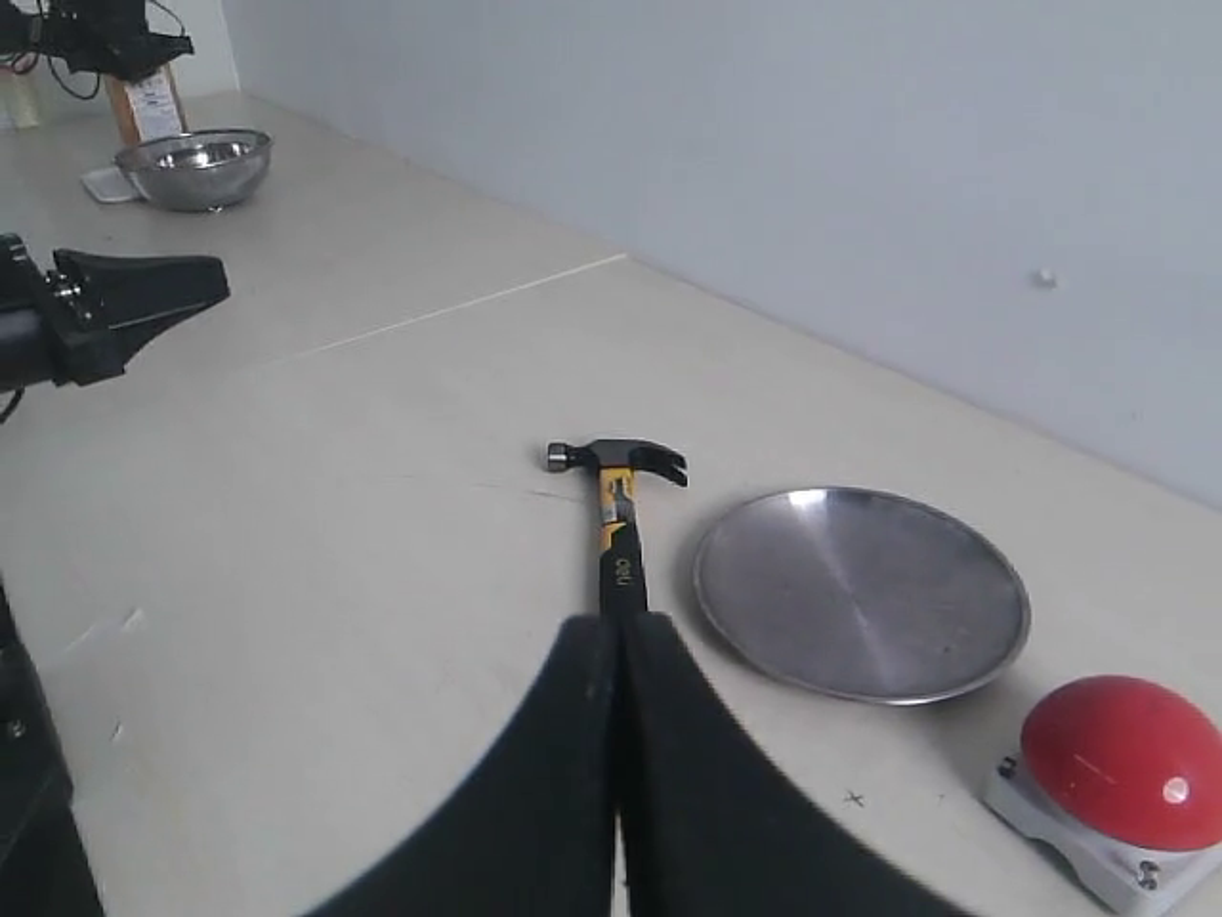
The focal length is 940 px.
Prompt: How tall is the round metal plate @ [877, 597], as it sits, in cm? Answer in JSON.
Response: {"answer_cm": 2.0}

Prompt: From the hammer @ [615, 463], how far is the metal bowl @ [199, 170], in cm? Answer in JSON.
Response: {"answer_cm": 84.7}

